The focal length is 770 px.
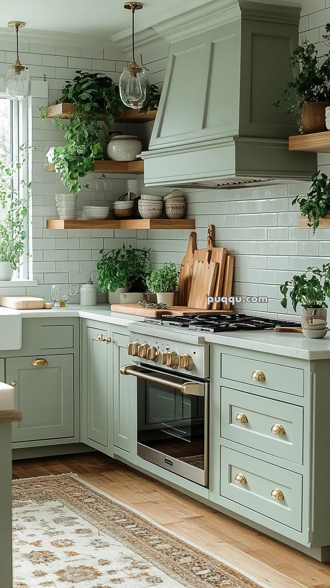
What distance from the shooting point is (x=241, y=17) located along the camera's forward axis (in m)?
4.00

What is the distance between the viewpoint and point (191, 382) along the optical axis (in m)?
3.86

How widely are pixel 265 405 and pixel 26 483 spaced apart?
1782 millimetres

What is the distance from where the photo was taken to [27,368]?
4910 millimetres

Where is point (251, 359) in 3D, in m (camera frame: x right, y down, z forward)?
(0.40, 0.30, 3.49)

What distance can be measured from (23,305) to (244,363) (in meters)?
2.03

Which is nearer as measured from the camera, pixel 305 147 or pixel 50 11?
pixel 305 147

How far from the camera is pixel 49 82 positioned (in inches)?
218

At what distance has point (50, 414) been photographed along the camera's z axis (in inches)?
197

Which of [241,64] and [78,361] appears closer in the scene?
[241,64]

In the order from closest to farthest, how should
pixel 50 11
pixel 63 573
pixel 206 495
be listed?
pixel 63 573, pixel 206 495, pixel 50 11

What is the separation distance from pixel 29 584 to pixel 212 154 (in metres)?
2.29

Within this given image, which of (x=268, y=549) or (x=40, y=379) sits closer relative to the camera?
(x=268, y=549)

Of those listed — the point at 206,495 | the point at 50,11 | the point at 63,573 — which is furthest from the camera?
the point at 50,11

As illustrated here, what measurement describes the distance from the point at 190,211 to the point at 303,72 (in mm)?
1580

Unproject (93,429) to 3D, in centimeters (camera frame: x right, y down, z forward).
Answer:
(-46, 88, 497)

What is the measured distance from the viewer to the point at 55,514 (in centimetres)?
394

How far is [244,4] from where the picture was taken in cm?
399

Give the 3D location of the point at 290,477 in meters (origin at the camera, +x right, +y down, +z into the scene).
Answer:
(0.54, 0.78, 3.27)

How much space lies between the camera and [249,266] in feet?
15.0

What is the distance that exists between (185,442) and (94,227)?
6.62ft

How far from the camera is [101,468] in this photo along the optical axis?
485cm

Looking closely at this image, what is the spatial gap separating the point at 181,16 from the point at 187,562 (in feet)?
9.74
